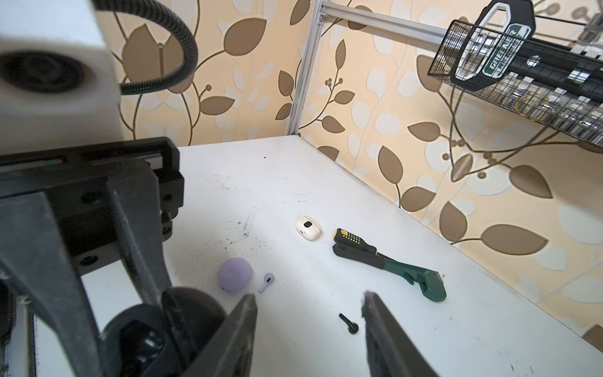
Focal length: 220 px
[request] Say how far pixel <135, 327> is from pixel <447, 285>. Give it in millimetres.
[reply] Approx. 541mm.
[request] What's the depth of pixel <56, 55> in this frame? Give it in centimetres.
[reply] Approx. 6.3cm.
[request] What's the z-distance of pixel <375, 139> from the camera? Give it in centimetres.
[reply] Approx. 70.4cm.
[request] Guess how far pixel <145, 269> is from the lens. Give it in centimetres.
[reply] Approx. 10.6cm.
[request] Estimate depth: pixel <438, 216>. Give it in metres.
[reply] Approx. 0.621m.
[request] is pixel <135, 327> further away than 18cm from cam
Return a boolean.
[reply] False
